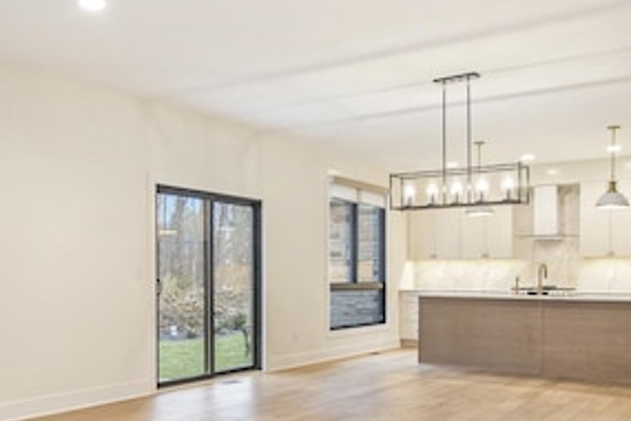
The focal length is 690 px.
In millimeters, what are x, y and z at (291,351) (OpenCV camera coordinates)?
(-311, 1667, 8041)

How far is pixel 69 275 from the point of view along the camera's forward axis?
5474mm

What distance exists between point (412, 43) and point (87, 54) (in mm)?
2335

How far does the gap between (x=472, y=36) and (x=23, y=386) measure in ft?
13.5

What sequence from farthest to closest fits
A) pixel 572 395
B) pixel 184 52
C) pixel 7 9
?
pixel 572 395
pixel 184 52
pixel 7 9

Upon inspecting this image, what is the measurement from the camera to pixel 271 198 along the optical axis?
7.95m

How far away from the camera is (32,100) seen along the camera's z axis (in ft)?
17.3

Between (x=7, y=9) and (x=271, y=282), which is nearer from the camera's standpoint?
(x=7, y=9)

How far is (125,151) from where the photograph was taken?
6124 mm

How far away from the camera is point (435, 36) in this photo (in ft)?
16.1

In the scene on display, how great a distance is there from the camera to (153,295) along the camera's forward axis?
6.28 metres

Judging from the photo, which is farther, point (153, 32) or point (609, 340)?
point (609, 340)

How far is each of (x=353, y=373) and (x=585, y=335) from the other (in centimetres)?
241

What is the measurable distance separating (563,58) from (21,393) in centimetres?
476

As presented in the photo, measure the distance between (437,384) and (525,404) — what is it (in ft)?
3.75

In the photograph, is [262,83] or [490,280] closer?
[262,83]

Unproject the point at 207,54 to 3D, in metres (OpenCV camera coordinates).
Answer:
(-0.82, -1.13, 5.13)

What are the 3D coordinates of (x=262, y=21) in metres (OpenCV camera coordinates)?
(-0.36, -1.19, 4.51)

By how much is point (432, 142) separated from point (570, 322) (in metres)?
2.59

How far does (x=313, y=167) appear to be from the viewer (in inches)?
345

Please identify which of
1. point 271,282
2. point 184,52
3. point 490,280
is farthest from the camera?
point 490,280

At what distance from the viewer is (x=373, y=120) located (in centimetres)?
738

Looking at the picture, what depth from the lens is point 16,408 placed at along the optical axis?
4.90 metres
